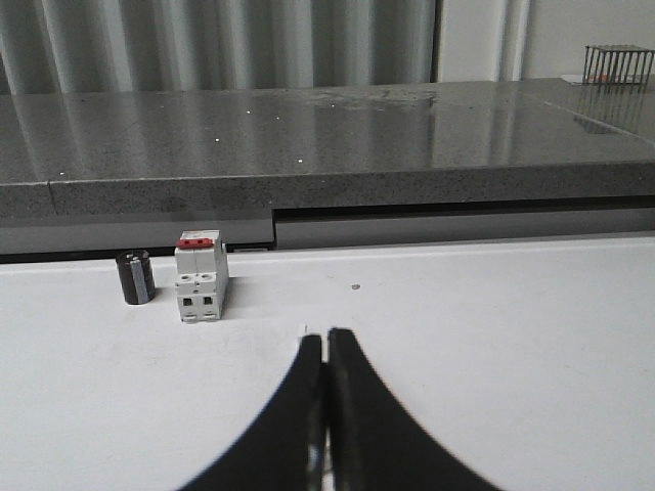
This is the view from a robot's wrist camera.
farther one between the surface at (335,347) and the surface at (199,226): the surface at (199,226)
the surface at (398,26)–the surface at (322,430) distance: 115.8cm
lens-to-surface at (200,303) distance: 44.9cm
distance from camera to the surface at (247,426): 35.0cm
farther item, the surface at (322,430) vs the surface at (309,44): the surface at (309,44)
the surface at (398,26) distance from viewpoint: 111.6cm
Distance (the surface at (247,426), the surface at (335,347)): 27.5cm
